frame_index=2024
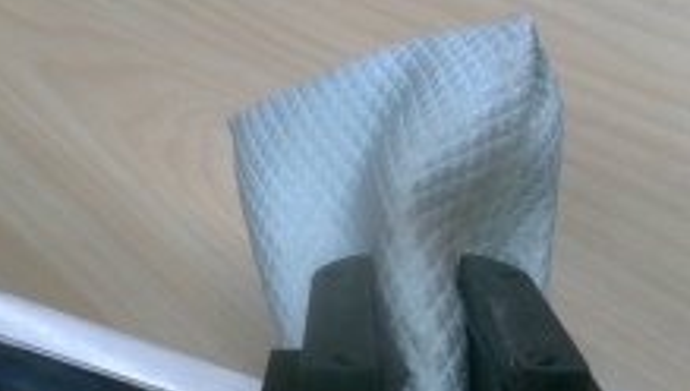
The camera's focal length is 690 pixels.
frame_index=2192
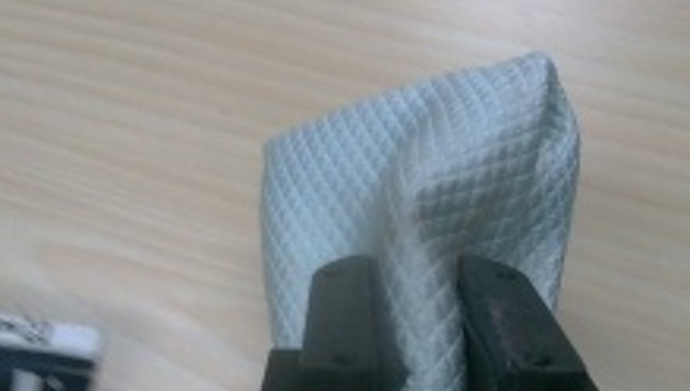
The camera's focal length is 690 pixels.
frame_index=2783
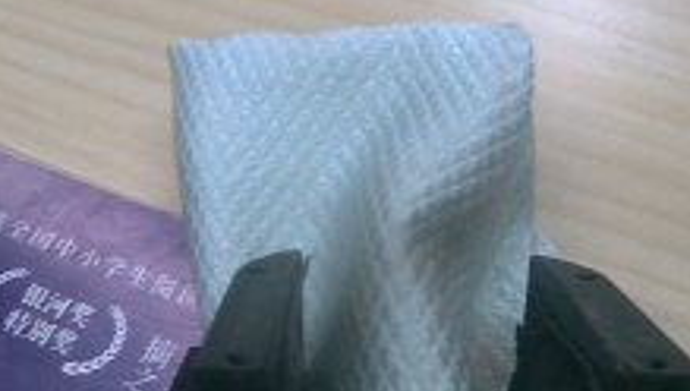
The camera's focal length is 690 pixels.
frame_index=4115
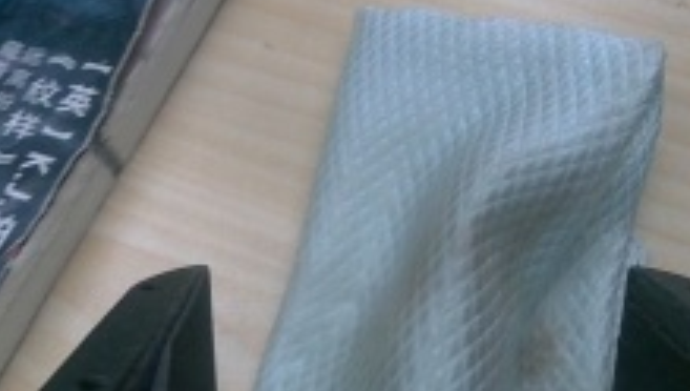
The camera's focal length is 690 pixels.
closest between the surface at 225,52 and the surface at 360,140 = surface at 360,140
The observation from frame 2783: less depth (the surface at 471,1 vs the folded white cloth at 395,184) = folded white cloth at 395,184
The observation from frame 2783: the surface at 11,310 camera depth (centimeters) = 12.1
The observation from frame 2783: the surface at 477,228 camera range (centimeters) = 10.3
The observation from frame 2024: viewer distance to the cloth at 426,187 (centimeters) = 9.3
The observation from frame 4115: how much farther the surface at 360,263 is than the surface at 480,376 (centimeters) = 2.9
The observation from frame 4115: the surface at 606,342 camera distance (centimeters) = 12.2
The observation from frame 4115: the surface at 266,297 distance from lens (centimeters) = 13.8
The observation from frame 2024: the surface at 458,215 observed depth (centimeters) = 9.5
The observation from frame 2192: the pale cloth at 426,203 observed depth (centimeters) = 10.0
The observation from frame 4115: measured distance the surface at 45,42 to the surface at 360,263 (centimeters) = 8.8
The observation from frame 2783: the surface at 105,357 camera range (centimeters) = 11.6
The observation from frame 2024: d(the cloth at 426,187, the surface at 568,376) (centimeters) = 3.2
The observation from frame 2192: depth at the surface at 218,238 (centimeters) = 19.8
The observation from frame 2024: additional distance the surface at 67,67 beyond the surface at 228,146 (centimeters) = 4.0
